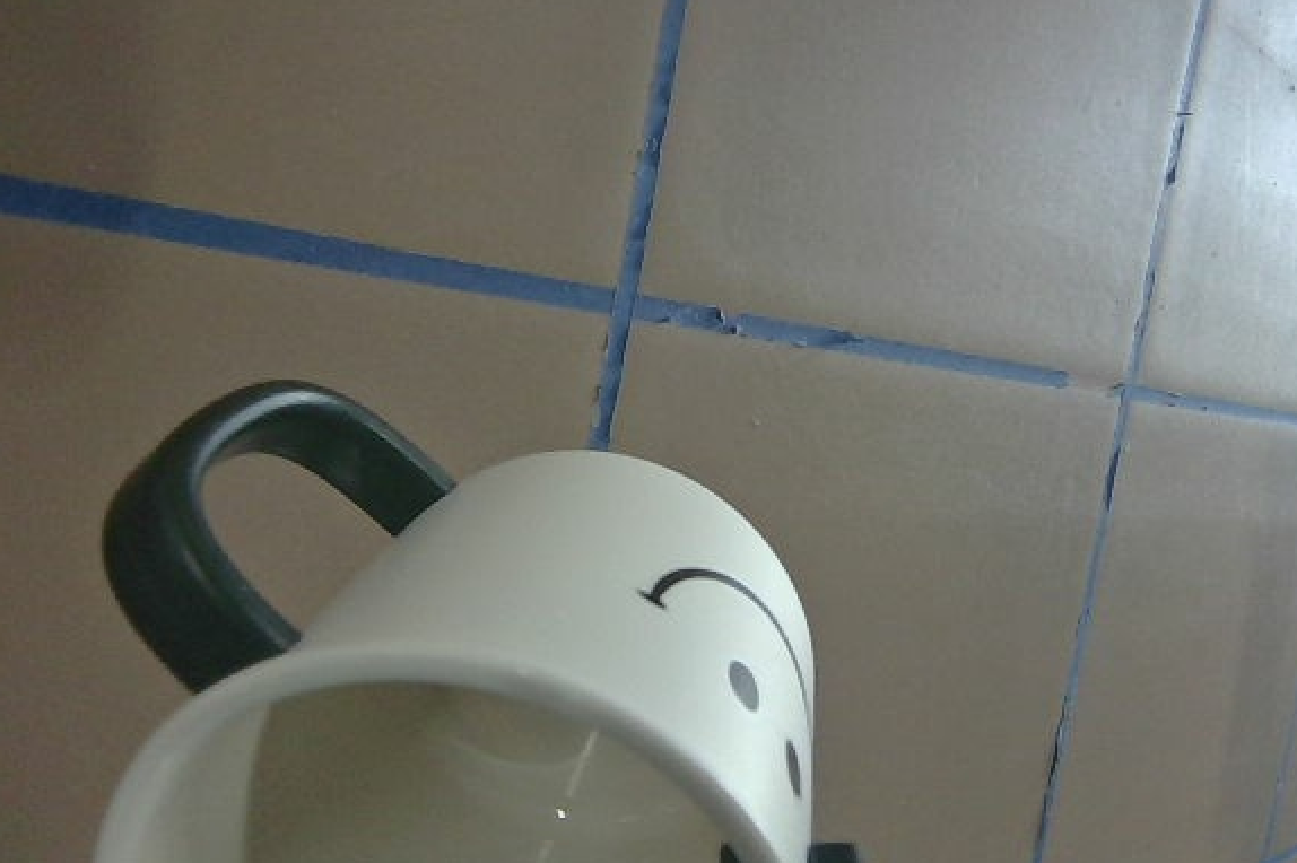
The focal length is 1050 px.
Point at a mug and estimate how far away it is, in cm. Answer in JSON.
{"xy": [561, 696], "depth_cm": 11.3}
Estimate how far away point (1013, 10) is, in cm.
52.0
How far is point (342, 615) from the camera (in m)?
0.122
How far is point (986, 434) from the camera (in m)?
0.561
